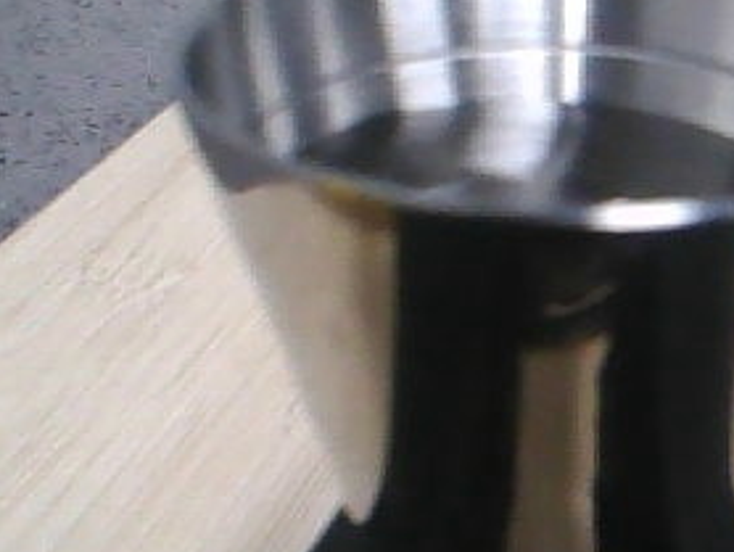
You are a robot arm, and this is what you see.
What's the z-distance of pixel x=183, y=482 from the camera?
20.7 centimeters, roughly.
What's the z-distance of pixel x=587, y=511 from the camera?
7.1 centimeters, roughly.
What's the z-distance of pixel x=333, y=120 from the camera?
9.2 centimeters, roughly.
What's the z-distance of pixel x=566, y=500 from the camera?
7.0 centimeters, roughly.
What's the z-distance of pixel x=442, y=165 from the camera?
9.4 centimeters, roughly.
